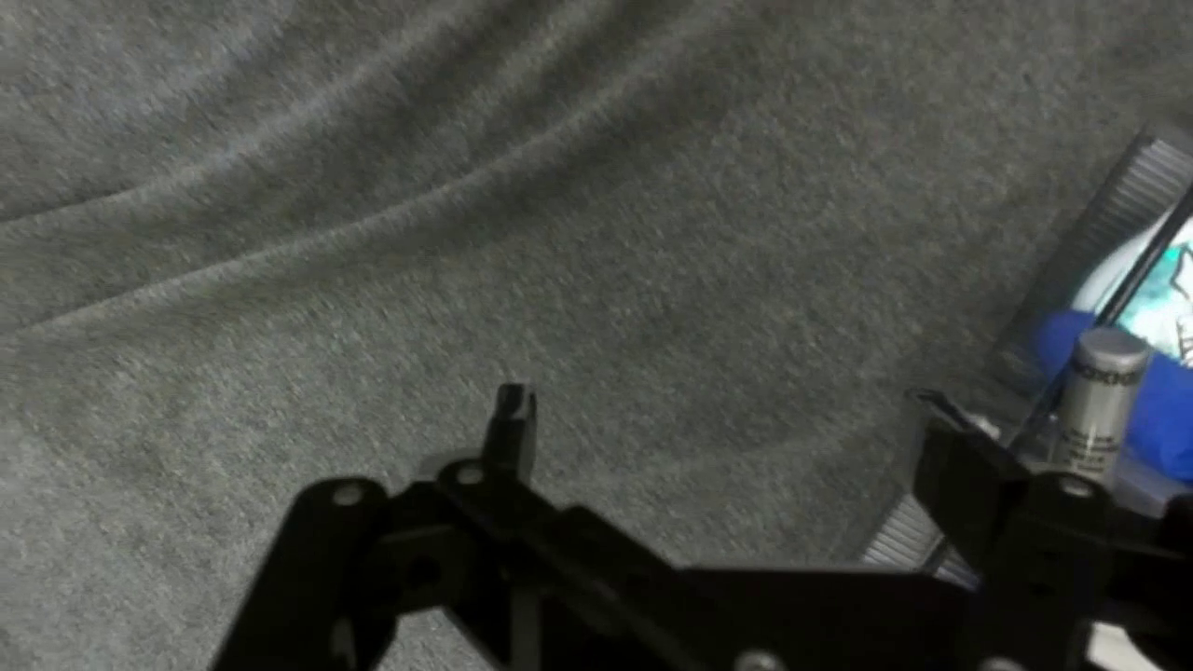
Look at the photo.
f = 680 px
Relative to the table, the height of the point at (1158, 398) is 0.04 m.
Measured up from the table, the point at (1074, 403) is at 0.07 m.
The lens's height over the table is 0.25 m.
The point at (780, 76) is 0.00 m above the table.
